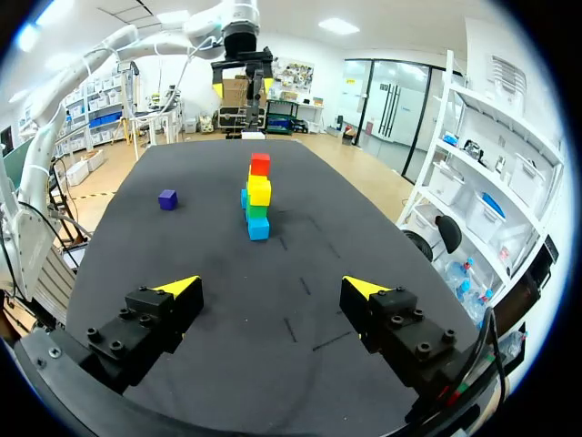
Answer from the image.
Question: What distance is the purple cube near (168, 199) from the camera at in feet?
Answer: approximately 1.1 ft

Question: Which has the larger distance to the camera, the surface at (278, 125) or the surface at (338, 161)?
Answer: the surface at (278, 125)

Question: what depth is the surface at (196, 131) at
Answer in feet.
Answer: approximately 12.1 ft

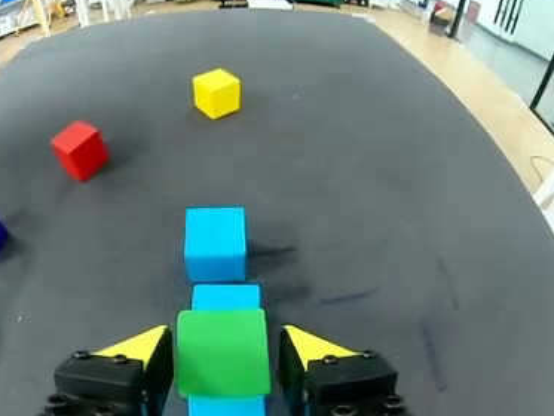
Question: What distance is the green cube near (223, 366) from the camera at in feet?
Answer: approximately 0.3 ft

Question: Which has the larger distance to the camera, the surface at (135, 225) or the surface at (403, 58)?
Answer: the surface at (403, 58)

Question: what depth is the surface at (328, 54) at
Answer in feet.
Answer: approximately 1.2 ft

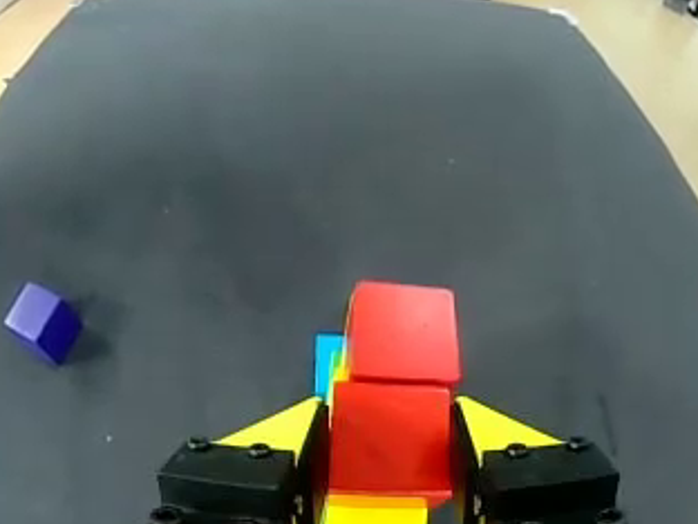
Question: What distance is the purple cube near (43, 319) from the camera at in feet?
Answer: approximately 0.7 ft

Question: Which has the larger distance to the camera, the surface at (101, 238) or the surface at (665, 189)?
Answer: the surface at (665, 189)

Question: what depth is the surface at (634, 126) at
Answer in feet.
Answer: approximately 1.3 ft

